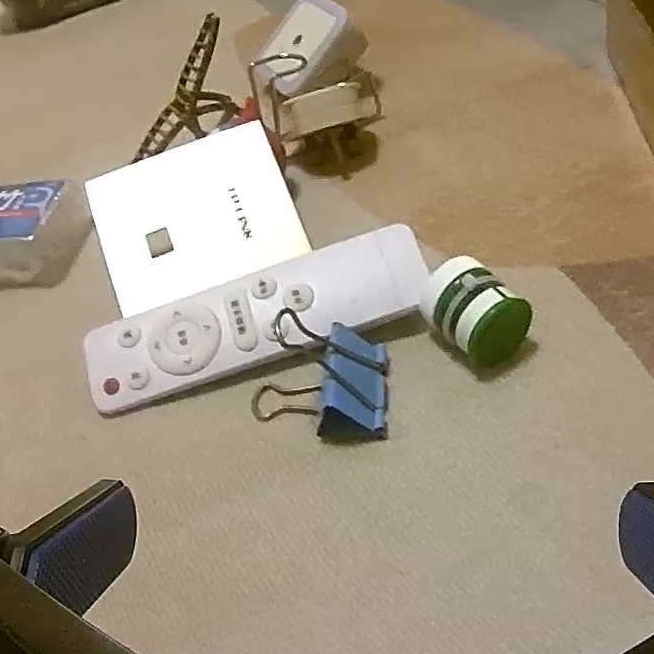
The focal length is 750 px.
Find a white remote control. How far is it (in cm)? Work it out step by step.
Location: (370, 278)
Edges: (89, 378), (423, 260)
Apparent span = sqrt((423 - 89)**2 + (378 - 260)**2) = 354 px
Real span ~ 14.4 cm
Depth = focal length * real span / apparent span = 750 * 14.4 / 354 = 30.5 cm
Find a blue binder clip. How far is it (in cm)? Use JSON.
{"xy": [354, 395], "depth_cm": 26.5}
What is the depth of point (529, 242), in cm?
32.7
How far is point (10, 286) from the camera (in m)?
0.356
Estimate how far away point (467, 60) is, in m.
0.464
